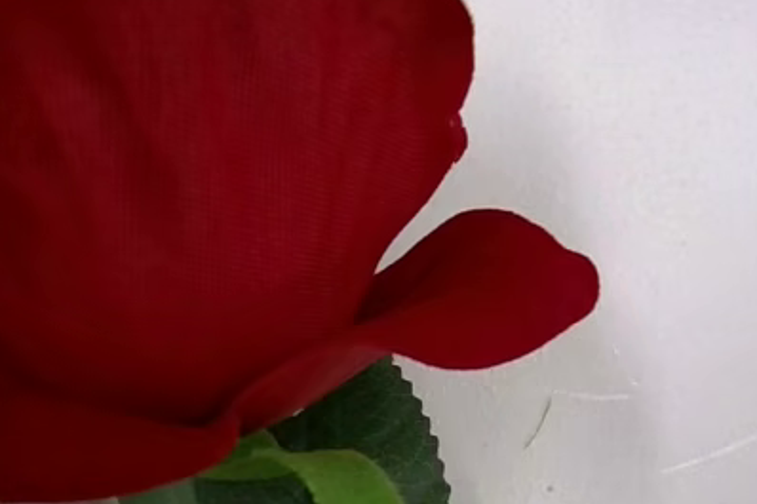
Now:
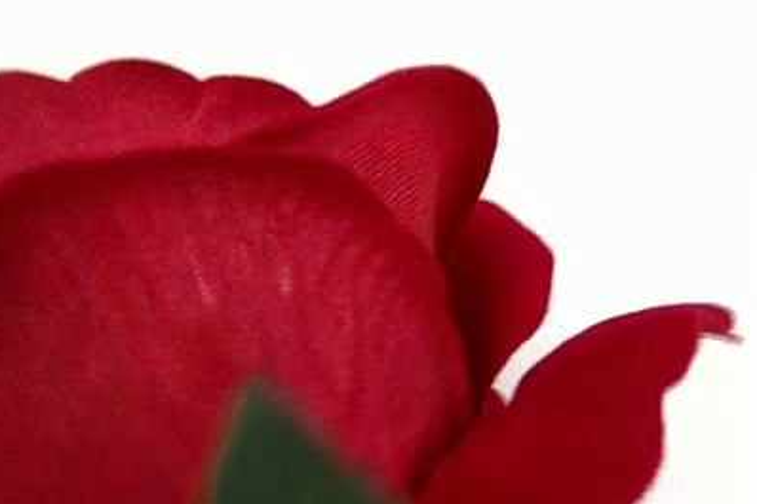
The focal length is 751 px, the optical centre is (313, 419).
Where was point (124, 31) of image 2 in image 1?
out of view
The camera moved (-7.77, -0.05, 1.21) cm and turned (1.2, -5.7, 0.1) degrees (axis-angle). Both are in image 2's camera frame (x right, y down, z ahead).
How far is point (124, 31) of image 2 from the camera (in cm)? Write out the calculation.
Same point in image 1: out of view, so can't triangulate
Estimated depth ≈ 11.3 cm
